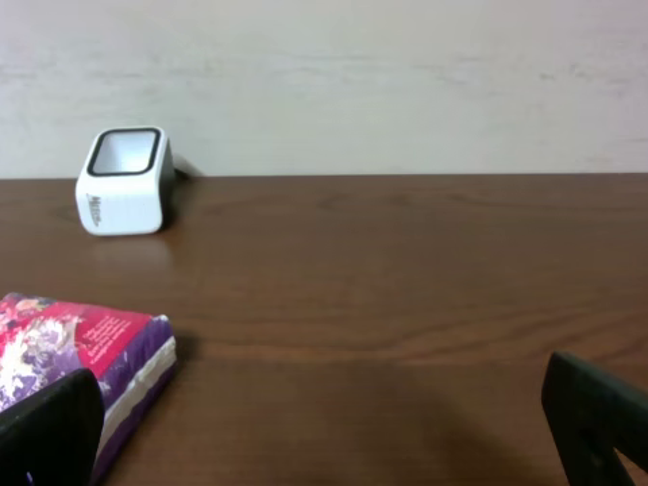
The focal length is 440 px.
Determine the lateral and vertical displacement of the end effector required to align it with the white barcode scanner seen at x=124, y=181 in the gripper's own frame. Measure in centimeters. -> 19.8 cm to the left, 6.2 cm down
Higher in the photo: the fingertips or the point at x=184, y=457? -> the fingertips
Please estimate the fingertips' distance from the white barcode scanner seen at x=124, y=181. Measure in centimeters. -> ~42.3 cm
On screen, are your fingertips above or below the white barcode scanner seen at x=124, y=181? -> below
